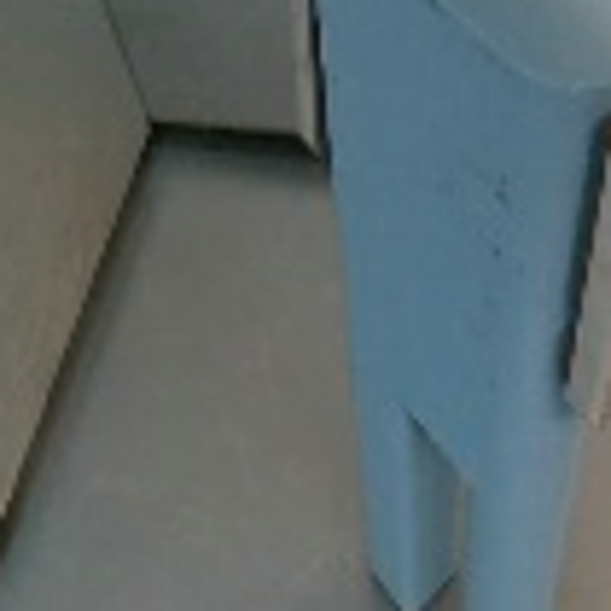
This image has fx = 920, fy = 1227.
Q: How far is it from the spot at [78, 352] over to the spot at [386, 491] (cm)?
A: ~12.4 centimeters
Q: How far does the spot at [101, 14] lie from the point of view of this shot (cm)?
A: ~33.7 centimeters
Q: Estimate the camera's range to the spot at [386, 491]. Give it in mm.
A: ~219 millimeters
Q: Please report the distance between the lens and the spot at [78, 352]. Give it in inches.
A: ~11.8 inches
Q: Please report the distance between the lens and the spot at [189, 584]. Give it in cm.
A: ~25.1 centimeters
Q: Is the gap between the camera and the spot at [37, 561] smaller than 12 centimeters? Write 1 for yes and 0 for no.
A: 0
